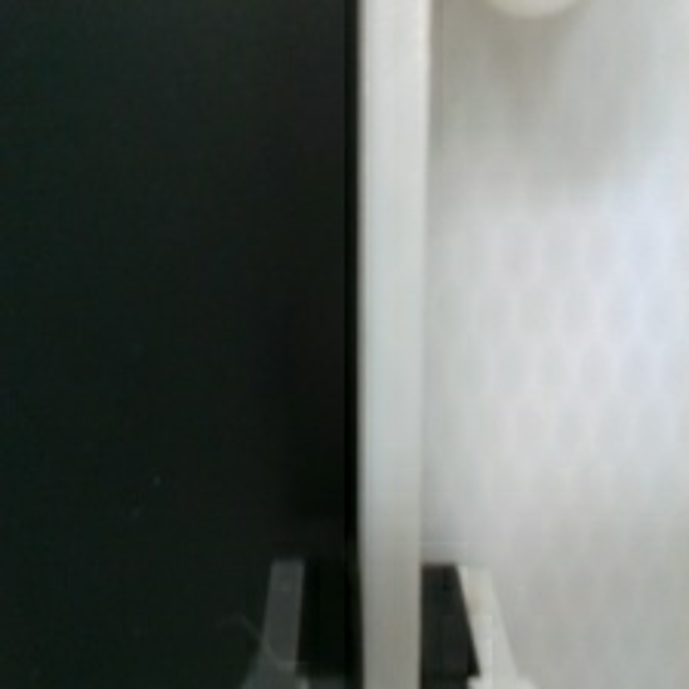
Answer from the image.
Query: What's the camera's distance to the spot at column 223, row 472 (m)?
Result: around 0.089m
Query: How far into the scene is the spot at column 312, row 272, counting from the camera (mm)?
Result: around 84mm
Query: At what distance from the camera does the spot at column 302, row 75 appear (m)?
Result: around 0.080m
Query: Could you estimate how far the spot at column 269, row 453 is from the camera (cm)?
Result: around 8.9cm
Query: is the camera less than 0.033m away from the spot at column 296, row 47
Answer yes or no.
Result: no
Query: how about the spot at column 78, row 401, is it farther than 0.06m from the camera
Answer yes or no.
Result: yes
